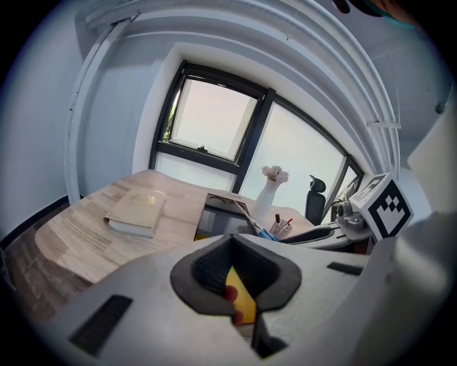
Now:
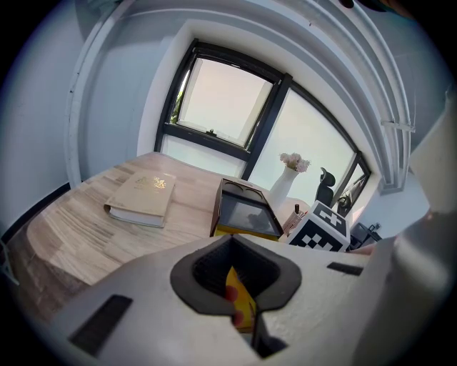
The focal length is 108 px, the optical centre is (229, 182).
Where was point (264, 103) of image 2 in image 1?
[250, 118]
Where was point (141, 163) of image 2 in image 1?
[136, 180]
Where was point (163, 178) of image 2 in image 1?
[154, 195]
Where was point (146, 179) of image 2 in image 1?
[139, 195]
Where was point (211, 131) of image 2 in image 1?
[202, 147]
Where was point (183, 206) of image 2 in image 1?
[171, 220]
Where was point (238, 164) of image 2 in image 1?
[228, 178]
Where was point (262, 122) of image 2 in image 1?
[249, 136]
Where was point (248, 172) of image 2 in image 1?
[238, 185]
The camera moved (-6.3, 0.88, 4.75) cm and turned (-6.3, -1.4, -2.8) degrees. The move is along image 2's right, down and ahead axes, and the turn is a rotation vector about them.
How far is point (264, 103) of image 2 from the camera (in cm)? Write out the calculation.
Match in image 1: (250, 118)
Lens distortion: too large to triangulate
Depth by eye ≈ 91.2 cm
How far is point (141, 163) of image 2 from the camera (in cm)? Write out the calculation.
Match in image 1: (136, 180)
Lens distortion: too large to triangulate
Depth by eye ≈ 46.5 cm
